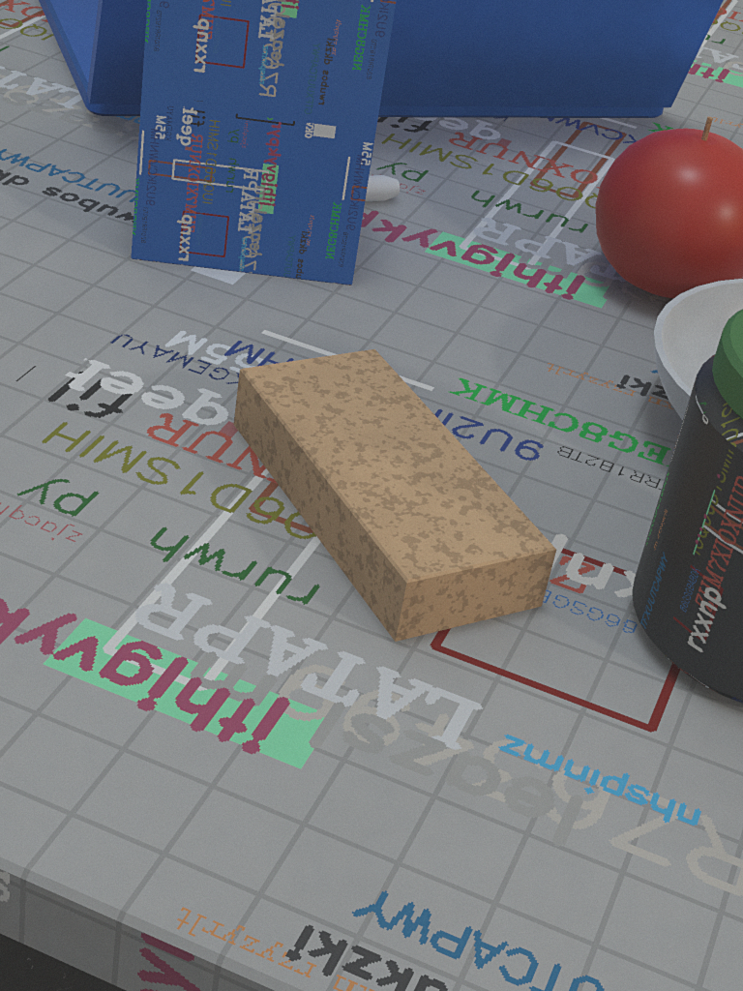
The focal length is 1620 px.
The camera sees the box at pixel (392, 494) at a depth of 54 centimeters.
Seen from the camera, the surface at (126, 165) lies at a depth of 77 centimeters.
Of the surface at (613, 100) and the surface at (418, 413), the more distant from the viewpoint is the surface at (613, 100).
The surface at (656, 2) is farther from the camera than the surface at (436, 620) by 33 centimeters.
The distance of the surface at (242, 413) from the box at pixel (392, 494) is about 8 centimeters.
